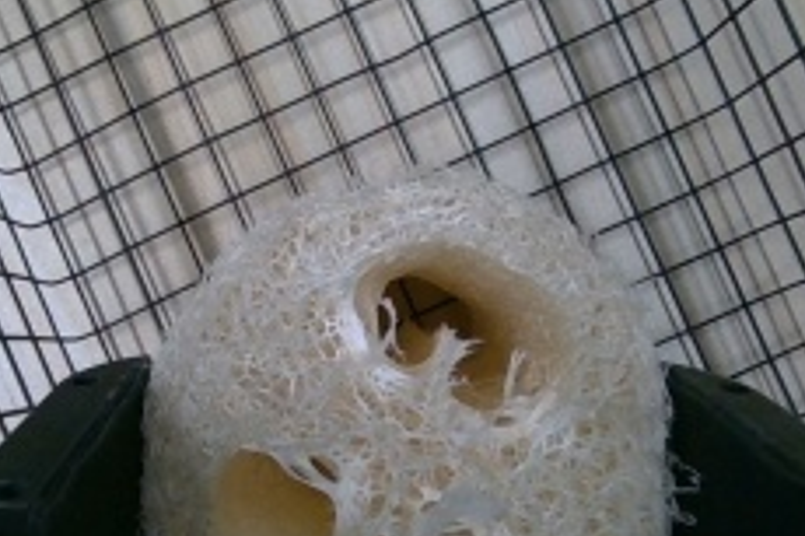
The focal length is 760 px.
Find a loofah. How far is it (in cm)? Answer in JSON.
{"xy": [407, 502], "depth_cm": 6.9}
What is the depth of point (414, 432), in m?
0.070
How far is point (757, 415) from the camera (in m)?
0.077
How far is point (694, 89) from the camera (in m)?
0.160
